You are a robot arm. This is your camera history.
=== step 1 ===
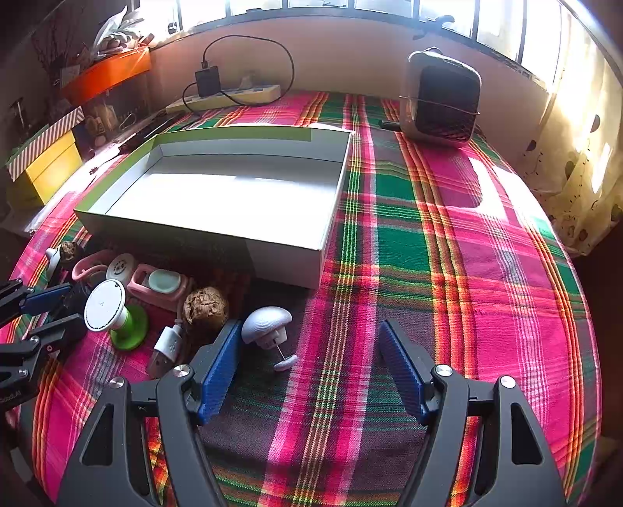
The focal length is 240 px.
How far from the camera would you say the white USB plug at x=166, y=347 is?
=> around 9.8 cm
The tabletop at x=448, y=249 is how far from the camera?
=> around 15.8 cm
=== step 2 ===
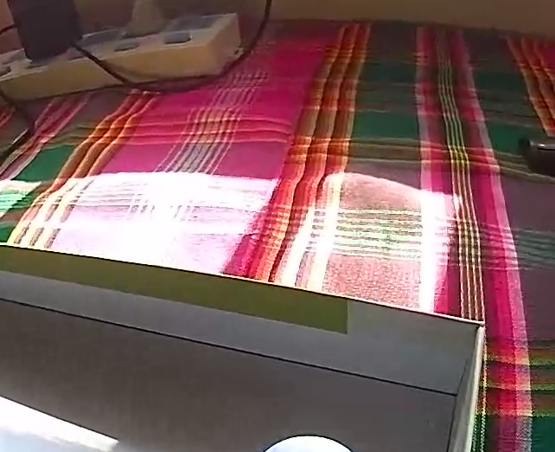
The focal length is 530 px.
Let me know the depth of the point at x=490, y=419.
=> around 14.8 cm
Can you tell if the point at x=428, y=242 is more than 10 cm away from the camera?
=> yes
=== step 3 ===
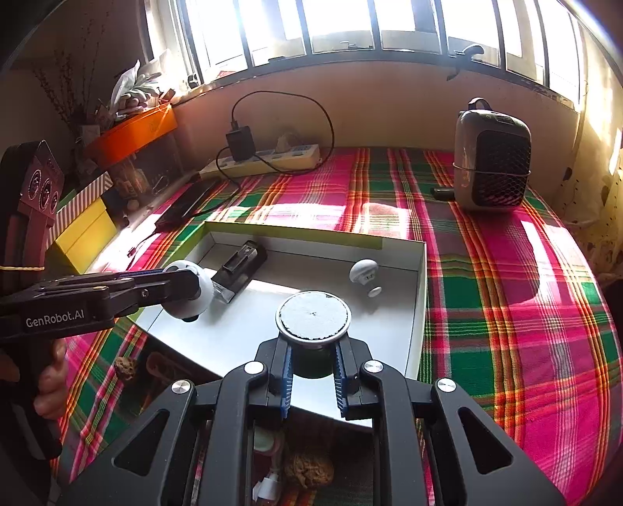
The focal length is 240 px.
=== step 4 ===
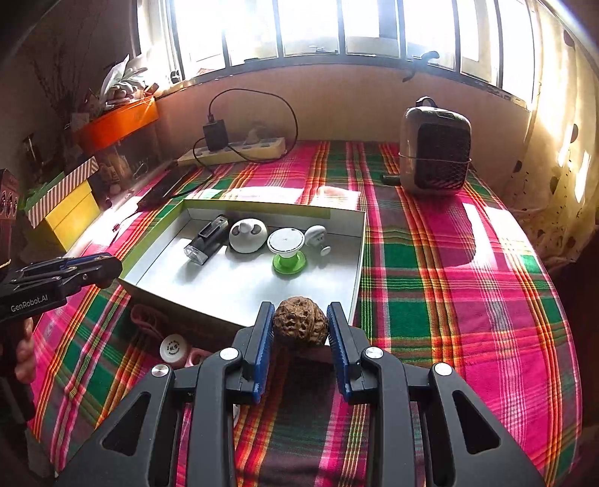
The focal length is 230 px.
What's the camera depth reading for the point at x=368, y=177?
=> around 36.8 cm
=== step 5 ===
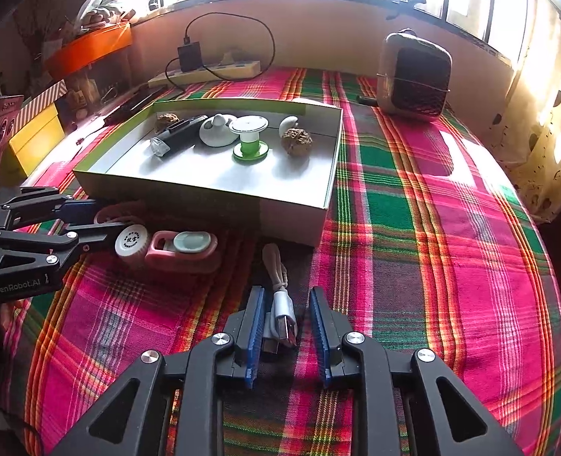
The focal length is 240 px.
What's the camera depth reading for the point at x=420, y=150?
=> around 23.5 cm
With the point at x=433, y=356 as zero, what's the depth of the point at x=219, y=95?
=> around 27.0 cm
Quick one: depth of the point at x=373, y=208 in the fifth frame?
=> around 17.2 cm
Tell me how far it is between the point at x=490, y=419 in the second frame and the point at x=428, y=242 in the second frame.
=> around 8.4 cm
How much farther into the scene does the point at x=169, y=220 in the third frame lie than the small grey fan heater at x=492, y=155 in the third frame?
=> around 15.1 cm
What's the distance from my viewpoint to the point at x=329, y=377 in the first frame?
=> around 10.8 cm
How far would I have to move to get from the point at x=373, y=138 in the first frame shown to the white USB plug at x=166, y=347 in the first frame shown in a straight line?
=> around 30.8 cm
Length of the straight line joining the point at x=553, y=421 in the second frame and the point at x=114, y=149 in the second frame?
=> around 26.4 cm
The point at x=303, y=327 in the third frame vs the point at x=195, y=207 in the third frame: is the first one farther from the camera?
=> no
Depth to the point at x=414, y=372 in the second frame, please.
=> around 15.3 cm
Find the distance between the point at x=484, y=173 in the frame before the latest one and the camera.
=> around 46.9 cm
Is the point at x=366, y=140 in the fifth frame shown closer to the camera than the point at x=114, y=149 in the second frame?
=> yes
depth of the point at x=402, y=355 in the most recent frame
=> around 6.7 cm
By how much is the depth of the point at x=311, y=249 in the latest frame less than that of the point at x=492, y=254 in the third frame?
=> 5.4 cm
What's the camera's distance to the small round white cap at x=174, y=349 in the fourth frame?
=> around 15.0 cm
